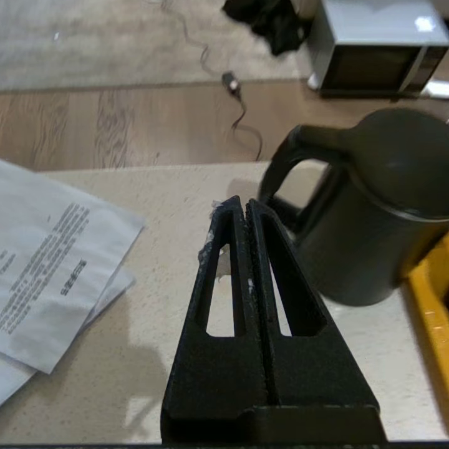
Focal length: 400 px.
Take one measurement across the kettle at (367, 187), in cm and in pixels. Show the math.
Physical size ≈ 15.4 cm
Opposite edges: (311, 126), (427, 252)
Size in pixels = √((427 − 311)² + (252 − 126)²) = 171 px
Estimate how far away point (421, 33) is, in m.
1.581
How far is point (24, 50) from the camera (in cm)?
191.4
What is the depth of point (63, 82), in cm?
181.8
